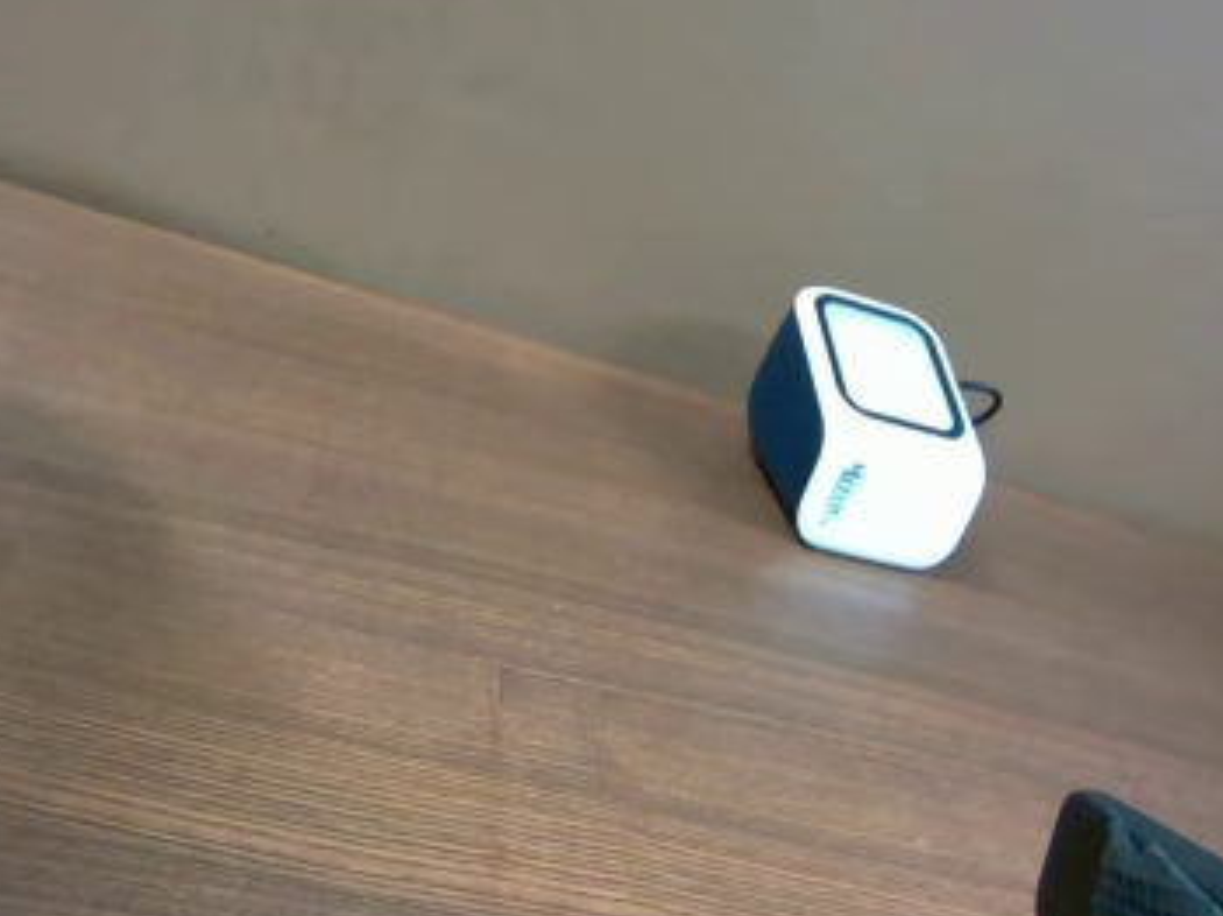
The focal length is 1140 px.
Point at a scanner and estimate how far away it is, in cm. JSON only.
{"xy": [868, 428], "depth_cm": 51.6}
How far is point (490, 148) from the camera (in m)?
0.599
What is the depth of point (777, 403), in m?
0.570
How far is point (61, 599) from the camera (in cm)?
34.7
